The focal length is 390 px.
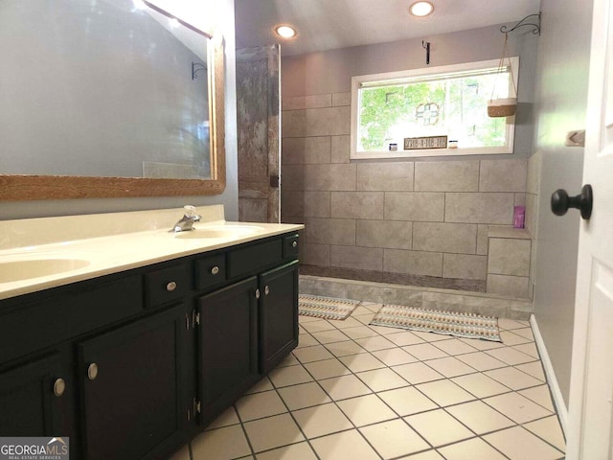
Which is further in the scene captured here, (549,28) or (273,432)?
(549,28)

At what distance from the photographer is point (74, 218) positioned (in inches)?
61.3

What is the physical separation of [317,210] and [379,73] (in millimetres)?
1539

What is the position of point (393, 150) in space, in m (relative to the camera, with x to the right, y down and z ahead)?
(0.88, -0.80, 3.90)

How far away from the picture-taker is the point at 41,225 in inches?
56.8

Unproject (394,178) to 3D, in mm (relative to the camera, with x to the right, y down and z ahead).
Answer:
(890, -520, 3910)

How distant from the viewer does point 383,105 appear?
156 inches

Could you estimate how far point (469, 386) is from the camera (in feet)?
6.71

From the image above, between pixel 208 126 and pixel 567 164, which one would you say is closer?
pixel 567 164

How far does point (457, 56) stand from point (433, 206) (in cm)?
141

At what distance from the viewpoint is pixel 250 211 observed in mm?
3602

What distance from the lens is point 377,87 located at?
397cm

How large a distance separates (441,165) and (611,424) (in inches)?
130

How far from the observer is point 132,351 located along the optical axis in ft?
3.93

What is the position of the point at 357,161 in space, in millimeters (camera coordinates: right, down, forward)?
(537, -718, 4039)

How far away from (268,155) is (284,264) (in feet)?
5.12

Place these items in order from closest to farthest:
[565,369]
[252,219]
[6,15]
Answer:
1. [6,15]
2. [565,369]
3. [252,219]

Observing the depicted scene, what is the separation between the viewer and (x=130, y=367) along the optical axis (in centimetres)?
119

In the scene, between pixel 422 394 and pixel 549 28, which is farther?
pixel 549 28

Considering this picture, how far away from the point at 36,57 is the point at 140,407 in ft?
4.43

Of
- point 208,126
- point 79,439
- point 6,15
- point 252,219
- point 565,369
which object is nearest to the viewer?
point 79,439

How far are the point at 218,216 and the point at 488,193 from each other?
8.33ft

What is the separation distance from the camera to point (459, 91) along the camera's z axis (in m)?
3.70
